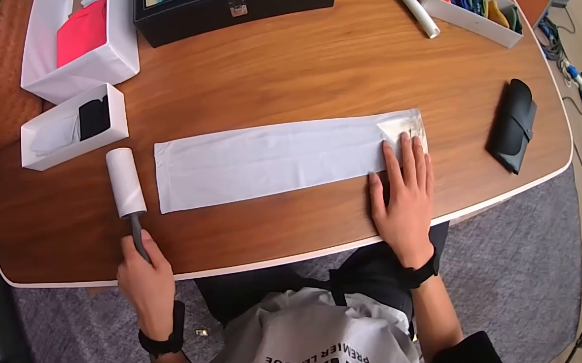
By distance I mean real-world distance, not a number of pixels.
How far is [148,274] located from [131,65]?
1.140 feet

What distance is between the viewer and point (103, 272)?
0.46 meters

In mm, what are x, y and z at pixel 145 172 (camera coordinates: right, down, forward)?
(-231, -13, 444)

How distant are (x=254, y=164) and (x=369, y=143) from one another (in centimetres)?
17.6

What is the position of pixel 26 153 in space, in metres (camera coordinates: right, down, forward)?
(-0.487, -0.049, 0.404)

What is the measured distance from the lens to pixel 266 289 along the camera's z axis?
613 millimetres

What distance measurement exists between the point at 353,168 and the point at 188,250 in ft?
0.91

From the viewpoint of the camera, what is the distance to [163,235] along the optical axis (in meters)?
0.44

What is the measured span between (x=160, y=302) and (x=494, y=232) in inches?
50.88

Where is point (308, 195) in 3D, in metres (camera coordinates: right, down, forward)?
(0.026, 0.021, 0.446)

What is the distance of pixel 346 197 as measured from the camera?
1.453 feet

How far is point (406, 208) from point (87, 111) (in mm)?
547

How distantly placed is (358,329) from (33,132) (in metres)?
0.64

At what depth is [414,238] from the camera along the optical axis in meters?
0.39

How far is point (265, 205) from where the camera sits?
446mm

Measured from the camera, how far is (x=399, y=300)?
564mm

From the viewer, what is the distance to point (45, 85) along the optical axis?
37.2 cm

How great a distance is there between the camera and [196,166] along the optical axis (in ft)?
1.45
